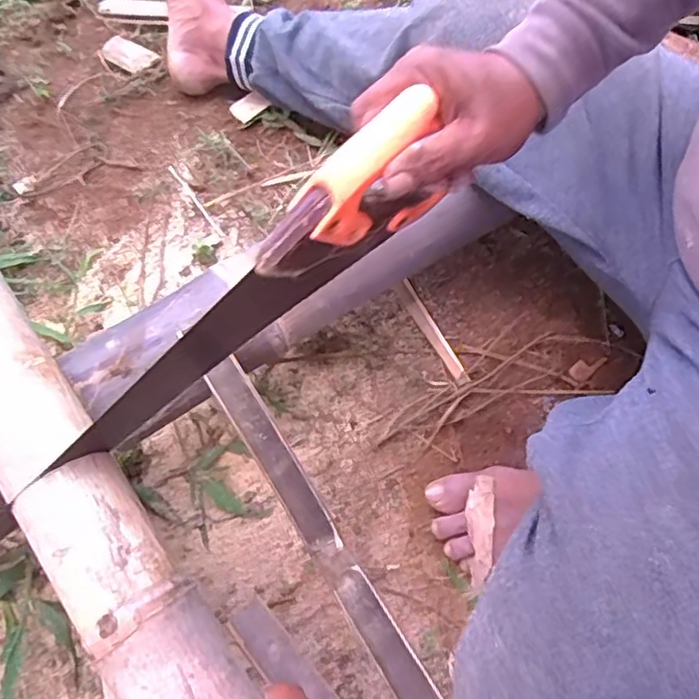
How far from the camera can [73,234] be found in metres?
0.735

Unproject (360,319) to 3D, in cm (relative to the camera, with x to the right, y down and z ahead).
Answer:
(1.4, -3.3, 64.9)

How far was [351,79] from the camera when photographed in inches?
24.21

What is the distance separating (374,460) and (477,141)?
13.85 inches

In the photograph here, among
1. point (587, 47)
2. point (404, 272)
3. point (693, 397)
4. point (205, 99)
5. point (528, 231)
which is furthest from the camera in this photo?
point (205, 99)

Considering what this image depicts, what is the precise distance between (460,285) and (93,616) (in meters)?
0.440

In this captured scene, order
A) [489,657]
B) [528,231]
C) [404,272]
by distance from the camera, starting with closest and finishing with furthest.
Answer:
[489,657]
[404,272]
[528,231]

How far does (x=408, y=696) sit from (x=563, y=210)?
1.248 ft

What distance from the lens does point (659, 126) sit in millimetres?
436

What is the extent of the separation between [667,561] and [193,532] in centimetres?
50.8

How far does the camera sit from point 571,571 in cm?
17.4

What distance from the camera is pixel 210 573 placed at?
1.924ft

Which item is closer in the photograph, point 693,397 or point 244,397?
point 693,397

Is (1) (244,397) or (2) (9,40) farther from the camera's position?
(2) (9,40)

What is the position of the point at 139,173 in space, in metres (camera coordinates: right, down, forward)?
(-0.251, -0.214, 0.751)

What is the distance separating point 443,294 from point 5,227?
20.43 inches

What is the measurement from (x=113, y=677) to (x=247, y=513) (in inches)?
8.63

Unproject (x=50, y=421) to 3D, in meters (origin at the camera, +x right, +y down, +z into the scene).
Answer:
(-0.205, 0.048, 0.444)

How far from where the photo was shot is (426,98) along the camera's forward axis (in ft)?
1.087

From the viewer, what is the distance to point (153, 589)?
40.2cm

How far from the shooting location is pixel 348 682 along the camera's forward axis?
540mm

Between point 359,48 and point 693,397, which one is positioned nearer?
point 693,397

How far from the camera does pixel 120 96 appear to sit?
78.7cm
